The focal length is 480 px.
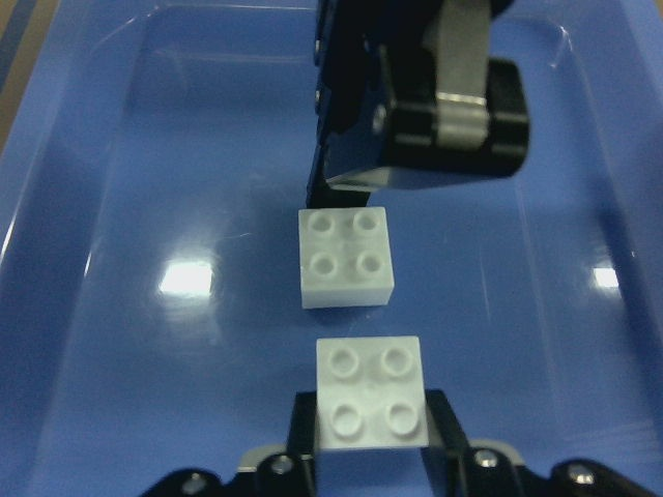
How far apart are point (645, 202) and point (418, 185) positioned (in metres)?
0.142

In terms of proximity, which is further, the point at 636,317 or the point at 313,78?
the point at 313,78

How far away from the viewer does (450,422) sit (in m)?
0.126

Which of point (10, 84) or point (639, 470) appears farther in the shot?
point (10, 84)

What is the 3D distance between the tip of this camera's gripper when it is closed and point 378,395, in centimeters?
2.7

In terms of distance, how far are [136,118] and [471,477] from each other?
196mm

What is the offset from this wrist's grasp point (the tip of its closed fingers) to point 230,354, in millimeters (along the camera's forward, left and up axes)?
(12, 49, 20)

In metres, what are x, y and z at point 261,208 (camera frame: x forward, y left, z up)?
(0.198, 0.030, 0.016)

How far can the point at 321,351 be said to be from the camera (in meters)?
0.144

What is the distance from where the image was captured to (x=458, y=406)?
16.7 cm

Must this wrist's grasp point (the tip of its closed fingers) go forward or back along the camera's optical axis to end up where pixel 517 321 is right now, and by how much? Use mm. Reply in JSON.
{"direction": "forward", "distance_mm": 20}

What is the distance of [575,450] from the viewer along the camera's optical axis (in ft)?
0.530

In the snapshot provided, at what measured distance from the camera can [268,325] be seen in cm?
17.7

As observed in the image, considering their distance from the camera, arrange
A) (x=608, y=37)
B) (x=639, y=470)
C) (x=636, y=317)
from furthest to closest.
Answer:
(x=608, y=37)
(x=636, y=317)
(x=639, y=470)

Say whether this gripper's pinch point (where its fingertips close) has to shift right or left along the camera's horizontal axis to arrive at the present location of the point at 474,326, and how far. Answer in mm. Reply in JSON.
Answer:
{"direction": "right", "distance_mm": 41}

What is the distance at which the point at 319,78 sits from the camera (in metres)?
0.129

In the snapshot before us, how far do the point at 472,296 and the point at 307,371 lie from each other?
0.226 feet

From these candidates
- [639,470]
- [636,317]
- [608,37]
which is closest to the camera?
[639,470]

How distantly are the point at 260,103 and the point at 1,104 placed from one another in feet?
0.389

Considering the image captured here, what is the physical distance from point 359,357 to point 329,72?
0.080m

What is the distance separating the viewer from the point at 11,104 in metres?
0.220

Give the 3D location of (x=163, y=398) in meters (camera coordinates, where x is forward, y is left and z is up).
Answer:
(0.165, 0.058, -0.051)

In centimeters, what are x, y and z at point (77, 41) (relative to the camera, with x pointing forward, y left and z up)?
(19.8, 10.6, 8.5)

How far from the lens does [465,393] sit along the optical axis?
0.554 ft

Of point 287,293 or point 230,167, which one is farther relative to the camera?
point 230,167

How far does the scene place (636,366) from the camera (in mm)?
175

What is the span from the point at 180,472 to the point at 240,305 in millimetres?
81
